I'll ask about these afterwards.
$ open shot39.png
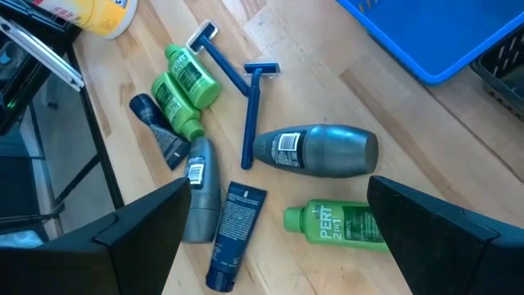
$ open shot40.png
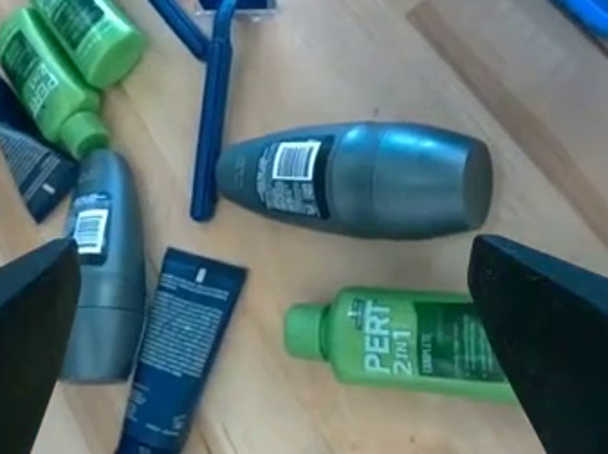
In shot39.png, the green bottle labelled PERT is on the left.
